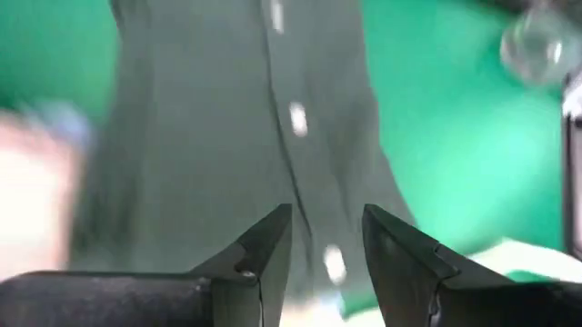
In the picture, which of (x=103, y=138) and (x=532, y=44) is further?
(x=532, y=44)

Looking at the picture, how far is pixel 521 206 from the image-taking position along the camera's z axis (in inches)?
12.07

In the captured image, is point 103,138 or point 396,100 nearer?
point 103,138

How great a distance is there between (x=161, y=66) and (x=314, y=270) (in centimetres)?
17.2

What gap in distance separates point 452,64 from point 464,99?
0.043 m

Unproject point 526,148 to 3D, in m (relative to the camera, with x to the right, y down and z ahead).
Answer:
(0.258, -0.020, 0.323)

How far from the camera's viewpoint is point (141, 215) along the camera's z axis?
15.8 centimetres

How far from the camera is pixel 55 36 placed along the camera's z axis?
25.0cm

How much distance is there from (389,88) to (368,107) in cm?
8.3

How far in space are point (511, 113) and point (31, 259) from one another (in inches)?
17.39

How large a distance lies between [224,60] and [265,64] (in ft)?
0.104

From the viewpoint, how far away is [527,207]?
0.308 metres

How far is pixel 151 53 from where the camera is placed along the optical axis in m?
0.213

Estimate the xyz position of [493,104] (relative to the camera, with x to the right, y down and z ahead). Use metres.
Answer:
(0.223, -0.069, 0.325)

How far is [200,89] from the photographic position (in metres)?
0.204

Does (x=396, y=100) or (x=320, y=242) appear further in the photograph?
(x=396, y=100)

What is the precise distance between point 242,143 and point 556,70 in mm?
361

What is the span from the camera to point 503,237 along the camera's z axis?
0.295 meters

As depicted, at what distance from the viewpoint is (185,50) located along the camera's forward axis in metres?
0.214

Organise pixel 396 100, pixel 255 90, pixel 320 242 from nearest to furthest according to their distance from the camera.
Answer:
pixel 320 242
pixel 255 90
pixel 396 100

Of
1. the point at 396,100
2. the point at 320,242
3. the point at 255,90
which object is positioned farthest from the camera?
the point at 396,100

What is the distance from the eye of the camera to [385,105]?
0.979 feet

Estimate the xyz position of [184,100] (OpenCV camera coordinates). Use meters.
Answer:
(-0.073, -0.044, 0.196)
